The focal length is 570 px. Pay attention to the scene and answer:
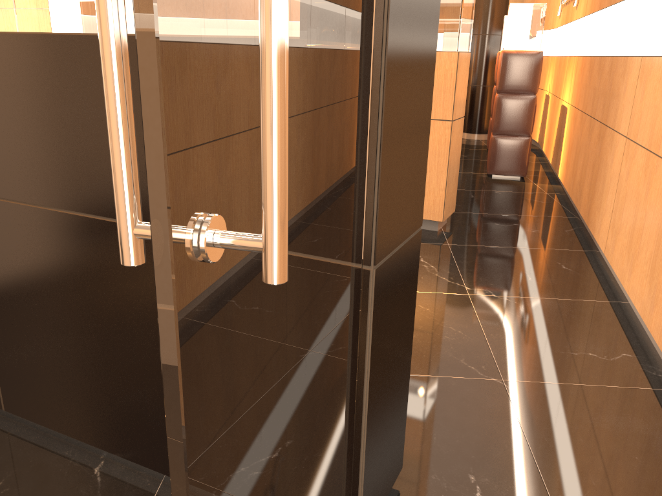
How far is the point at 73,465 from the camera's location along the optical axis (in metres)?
2.04

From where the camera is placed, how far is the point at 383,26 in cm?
120

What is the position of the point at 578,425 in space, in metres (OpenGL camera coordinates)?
(1.01, -0.73, -2.35)

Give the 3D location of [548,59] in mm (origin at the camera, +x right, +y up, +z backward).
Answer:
(3447, 2986, -9084)

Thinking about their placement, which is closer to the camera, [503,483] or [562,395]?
[503,483]

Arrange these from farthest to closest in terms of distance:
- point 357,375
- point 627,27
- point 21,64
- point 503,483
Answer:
point 627,27 > point 503,483 > point 21,64 > point 357,375

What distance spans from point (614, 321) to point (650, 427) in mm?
1034

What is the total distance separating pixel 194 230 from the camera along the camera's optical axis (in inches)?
20.2

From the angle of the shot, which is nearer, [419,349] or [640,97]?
[419,349]

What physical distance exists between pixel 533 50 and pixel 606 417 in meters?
5.25

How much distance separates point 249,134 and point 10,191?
157cm

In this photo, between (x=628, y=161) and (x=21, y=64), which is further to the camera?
(x=628, y=161)

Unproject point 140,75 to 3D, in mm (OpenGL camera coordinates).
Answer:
(-145, 131, -436)

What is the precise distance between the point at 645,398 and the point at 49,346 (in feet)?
8.10

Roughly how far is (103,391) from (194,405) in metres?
1.57

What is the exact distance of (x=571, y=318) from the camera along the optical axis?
131 inches

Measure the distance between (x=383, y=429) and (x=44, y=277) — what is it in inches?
47.6

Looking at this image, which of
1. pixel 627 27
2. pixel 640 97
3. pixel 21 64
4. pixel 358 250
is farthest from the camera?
pixel 627 27

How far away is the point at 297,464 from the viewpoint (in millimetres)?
962

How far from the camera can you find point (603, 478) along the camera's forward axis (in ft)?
6.75

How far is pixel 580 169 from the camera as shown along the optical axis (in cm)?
536

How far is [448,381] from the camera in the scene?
264 cm

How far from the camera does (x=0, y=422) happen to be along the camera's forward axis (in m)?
2.26
